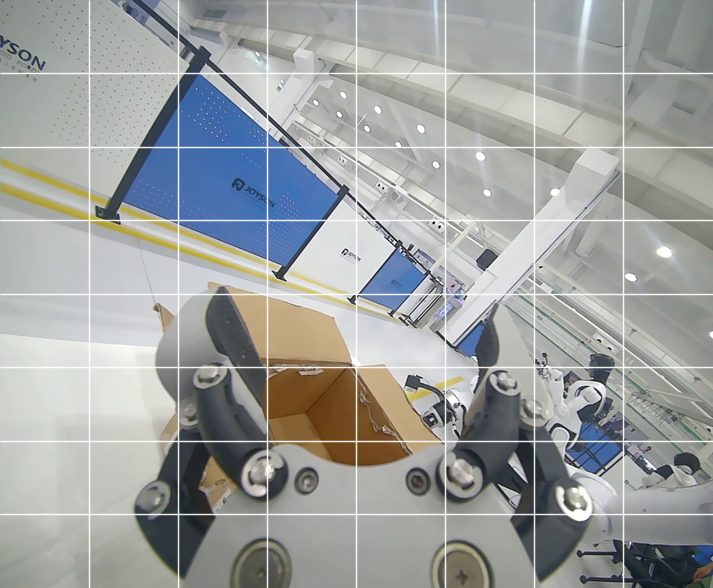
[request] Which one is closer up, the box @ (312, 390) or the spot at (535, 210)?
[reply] box @ (312, 390)
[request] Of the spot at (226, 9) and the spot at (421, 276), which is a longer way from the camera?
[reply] spot at (226, 9)
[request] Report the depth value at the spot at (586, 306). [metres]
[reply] 7.63
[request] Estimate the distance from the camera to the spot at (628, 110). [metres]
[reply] 5.13
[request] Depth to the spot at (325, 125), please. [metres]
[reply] 9.40
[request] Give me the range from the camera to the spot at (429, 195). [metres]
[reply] 8.93
